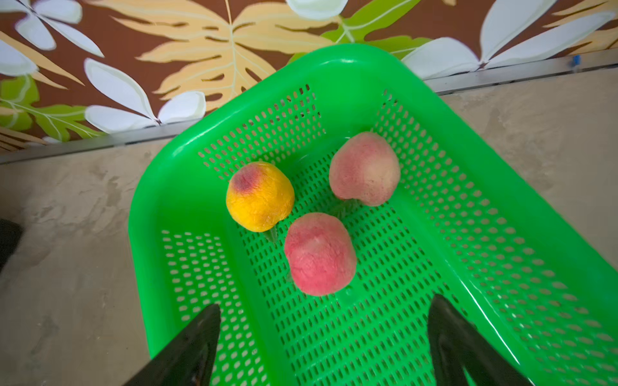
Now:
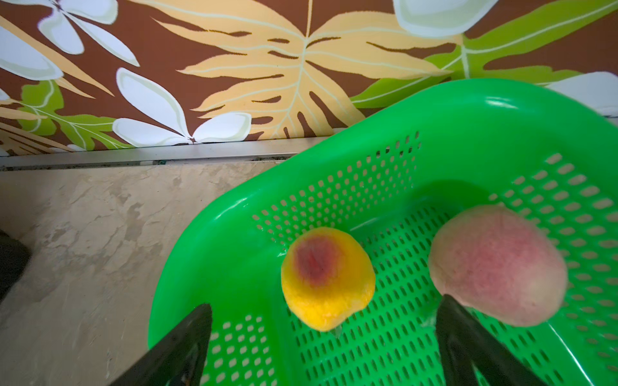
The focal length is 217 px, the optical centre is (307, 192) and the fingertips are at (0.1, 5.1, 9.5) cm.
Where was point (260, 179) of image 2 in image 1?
[200, 125]
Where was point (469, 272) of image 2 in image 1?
[340, 170]
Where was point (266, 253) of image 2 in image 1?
[218, 189]
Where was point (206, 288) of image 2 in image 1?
[170, 206]
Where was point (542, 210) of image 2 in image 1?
[395, 135]
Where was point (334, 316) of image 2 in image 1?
[259, 214]
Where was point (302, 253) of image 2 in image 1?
[237, 176]
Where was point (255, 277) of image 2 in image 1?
[210, 206]
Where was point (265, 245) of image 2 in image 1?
[216, 182]
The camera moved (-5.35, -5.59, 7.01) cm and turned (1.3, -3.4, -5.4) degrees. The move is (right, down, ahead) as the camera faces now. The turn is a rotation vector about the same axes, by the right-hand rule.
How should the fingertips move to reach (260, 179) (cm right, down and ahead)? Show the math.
In image 1: (200, 125)
Lens distortion: small, but non-square pixels can throw off triangulation
Estimated depth ~ 14.2 cm
Right of the camera = (x - centre x) * depth / focal length = (260 - 307) * 14.2 / 217 = -3.1 cm
Down from the camera = (y - centre y) * depth / focal length = (179 - 192) * 14.2 / 217 = -0.9 cm
From the fingertips = (right, down, depth) - fingertips = (-3.1, -0.9, 14.2) - (0.1, 5.1, 9.5) = (-3.2, -6.0, 4.7) cm
Between the fingers? no
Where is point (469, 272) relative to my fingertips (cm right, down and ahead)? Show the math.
In image 1: (340, 170)
Lens distortion: small
Corrected for the turn = (340, 170) rotated by (-1.3, 3.4, 5.4) degrees = (355, 179)
Shift in x = 355 - 469 = -114 px
Pixels from centre = 355 - 307 = 48 px
Depth = (focal length * move right - pixels from centre * move ahead) / shift = (217 * (-5.35) - 48 * 7.01) / (-114) = (-1160.95 - 336.48) / (-114) = -1497.43 / (-114) = 13.1 cm
Right of the camera ~ 9.8 cm
Down from the camera ~ 4.5 cm
From the fingertips = (right, down, depth) - fingertips = (9.8, 4.5, 13.1) - (0.1, 5.1, 9.5) = (9.7, -0.6, 3.6) cm
Between the fingers? no
